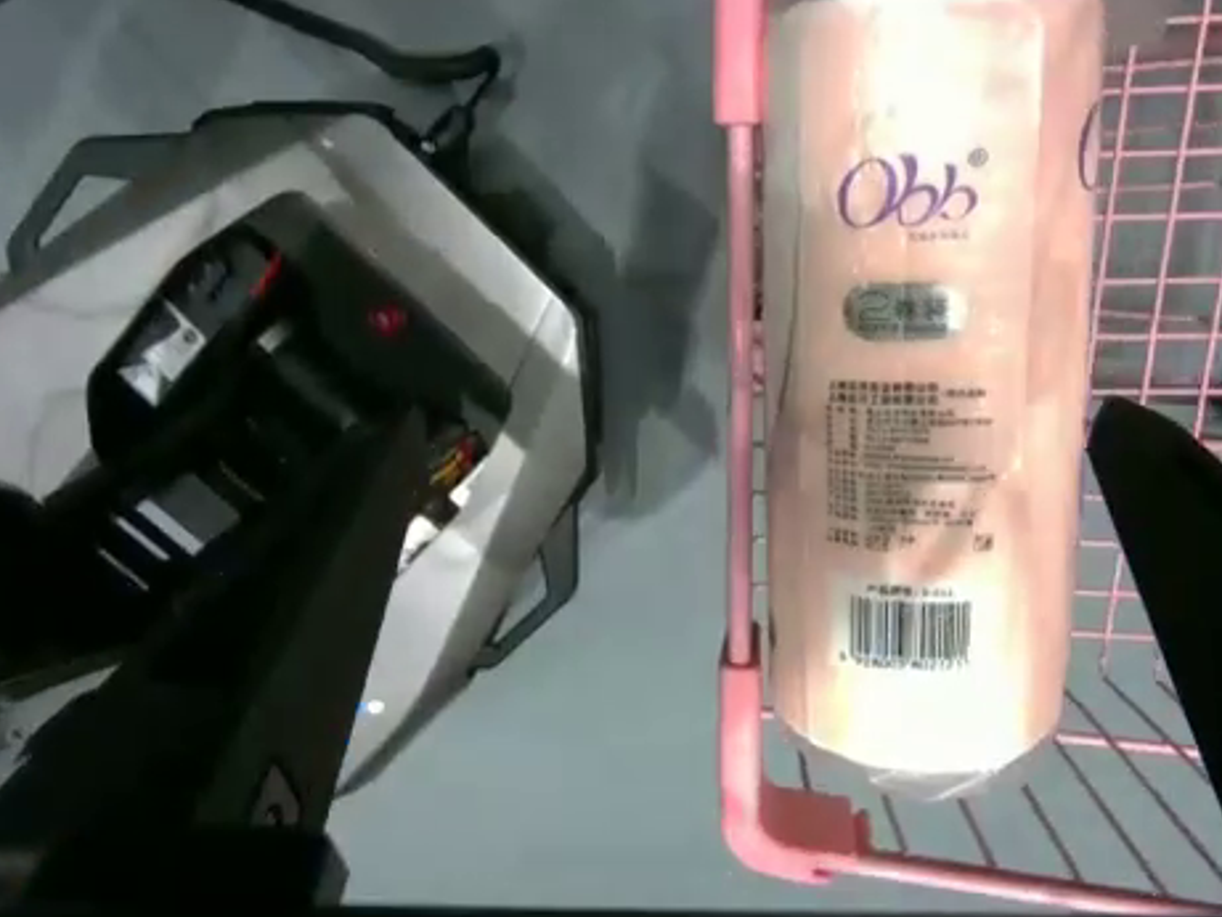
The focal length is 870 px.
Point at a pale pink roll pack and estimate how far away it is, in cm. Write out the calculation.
Pixel: (905, 380)
Opposite edges: (767, 379), (1085, 391)
Span in the image = √((1085 − 767)² + (391 − 379)²) = 318 px
True span ≈ 7.4 cm
Depth = focal length × true span / span in the image = 870 × 7.4 / 318 = 20.2 cm
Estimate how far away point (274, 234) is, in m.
0.73
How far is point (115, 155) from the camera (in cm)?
76.6
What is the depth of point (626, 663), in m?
1.06
